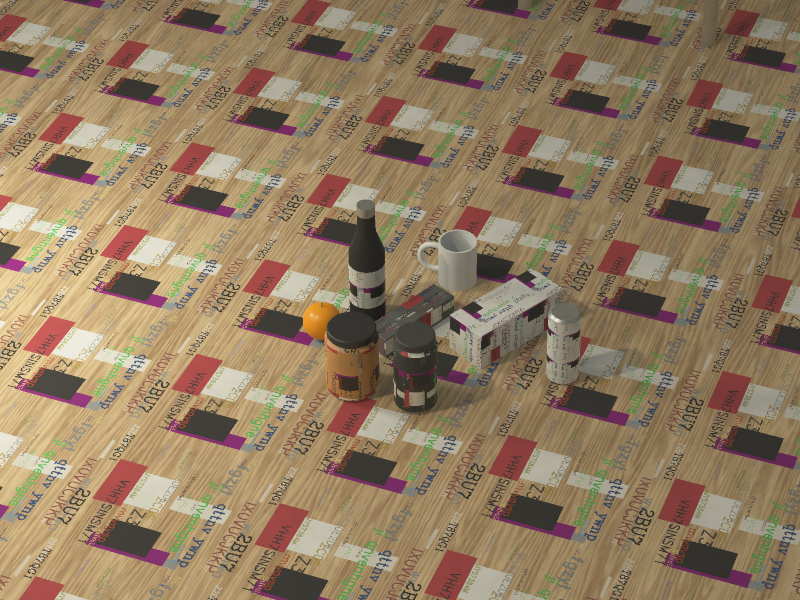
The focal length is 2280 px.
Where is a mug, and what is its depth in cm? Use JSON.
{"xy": [454, 260], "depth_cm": 382.4}
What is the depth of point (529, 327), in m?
3.745
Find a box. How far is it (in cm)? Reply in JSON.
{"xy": [414, 310], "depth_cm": 376.5}
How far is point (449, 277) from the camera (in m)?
3.850
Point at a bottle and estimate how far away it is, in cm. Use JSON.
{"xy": [367, 265], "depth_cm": 371.1}
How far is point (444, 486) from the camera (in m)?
3.493
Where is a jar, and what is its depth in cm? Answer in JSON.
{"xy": [415, 367], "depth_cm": 355.7}
